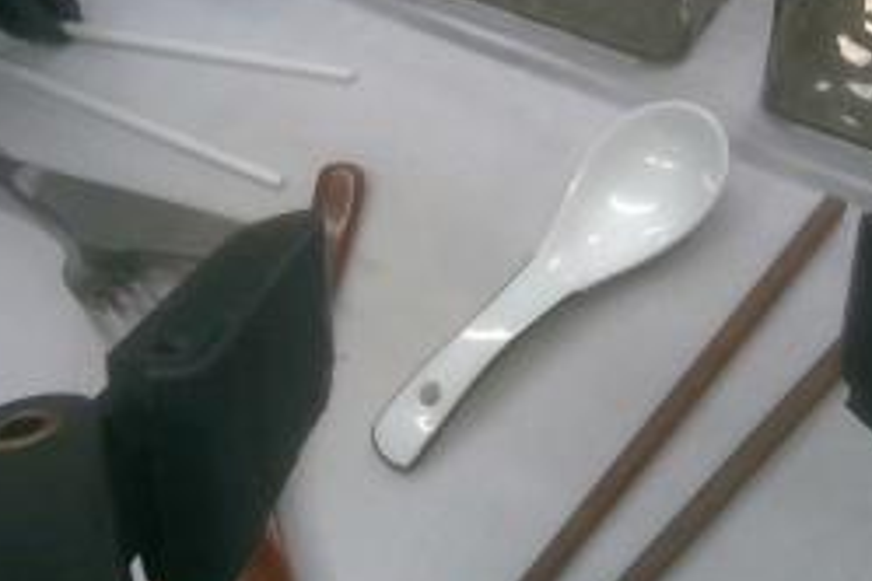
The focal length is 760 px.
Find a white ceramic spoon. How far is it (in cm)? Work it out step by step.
Pixel: (649, 180)
Edges: (379, 452), (713, 118)
Apparent size = sqrt((713 - 379)^2 + (452 - 118)^2) = 472 px
Physical size ≈ 14.1 cm
Depth = focal length * physical size / apparent size = 760 * 14.1 / 472 = 22.7 cm
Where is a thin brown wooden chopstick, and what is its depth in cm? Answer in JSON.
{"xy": [733, 334], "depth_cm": 21.1}
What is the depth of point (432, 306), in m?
0.230
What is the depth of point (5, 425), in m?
0.062
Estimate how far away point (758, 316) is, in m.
0.214
